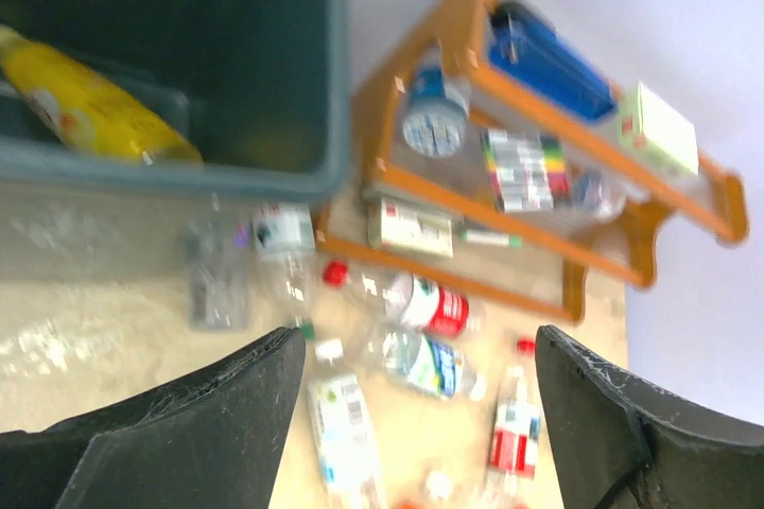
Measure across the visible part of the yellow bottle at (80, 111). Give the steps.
True size ≈ 6.1 cm
Edges: (62, 140), (103, 79)
Size in pixels = √((103 - 62)² + (140 - 79)²) = 73 px
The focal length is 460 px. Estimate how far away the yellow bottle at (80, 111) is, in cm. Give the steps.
Depth = focal length × true size / size in pixels = 460 × 6.1 / 73 = 38.4 cm
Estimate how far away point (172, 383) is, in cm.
9.4
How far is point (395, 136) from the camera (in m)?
0.48
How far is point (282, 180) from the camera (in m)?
0.20
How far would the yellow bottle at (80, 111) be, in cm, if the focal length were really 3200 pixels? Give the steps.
Depth = focal length × true size / size in pixels = 3200 × 6.1 / 73 = 267.4 cm
